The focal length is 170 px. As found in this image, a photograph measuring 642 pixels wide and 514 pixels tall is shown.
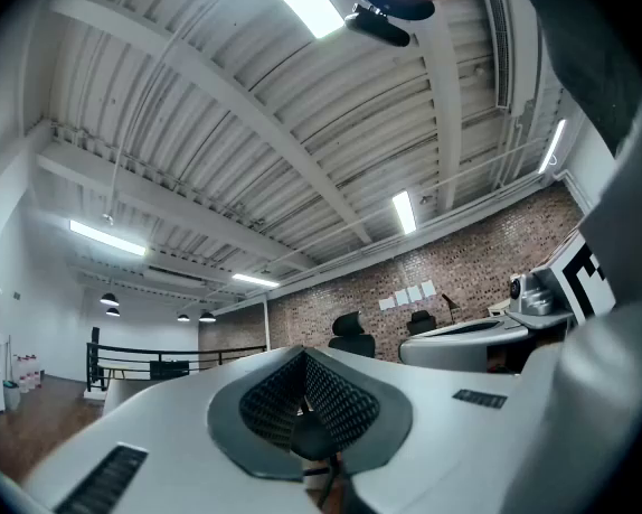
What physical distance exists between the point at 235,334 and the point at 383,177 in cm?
656.7

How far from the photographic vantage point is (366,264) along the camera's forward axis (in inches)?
155.96

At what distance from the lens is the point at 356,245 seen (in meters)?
4.205

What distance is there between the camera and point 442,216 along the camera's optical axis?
120.14 inches

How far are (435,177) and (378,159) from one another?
126.9cm

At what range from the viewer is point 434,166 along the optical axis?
2.260m

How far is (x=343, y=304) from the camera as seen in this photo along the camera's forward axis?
3988 millimetres

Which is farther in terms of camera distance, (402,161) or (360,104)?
(402,161)

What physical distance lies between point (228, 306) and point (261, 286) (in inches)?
80.30

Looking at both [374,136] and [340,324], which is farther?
[374,136]

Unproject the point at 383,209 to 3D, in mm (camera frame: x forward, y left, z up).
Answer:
(2508, -964, 722)

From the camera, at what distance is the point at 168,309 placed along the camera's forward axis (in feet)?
14.931

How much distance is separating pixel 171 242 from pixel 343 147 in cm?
345.8

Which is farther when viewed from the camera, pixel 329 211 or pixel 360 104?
pixel 329 211

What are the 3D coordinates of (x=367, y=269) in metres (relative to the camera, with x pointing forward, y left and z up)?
(3.957, -1.102, -0.289)

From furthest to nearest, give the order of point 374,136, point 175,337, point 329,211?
point 175,337, point 329,211, point 374,136

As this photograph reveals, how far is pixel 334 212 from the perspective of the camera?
2.925 metres

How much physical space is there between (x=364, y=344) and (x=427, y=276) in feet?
9.521

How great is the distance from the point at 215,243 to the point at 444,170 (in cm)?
425.8

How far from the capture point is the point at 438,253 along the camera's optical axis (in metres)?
3.258

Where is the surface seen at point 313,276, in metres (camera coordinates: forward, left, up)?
(4.596, 0.197, -0.522)

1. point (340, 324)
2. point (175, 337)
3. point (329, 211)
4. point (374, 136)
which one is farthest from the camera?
point (175, 337)

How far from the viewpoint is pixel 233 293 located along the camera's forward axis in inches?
218.83
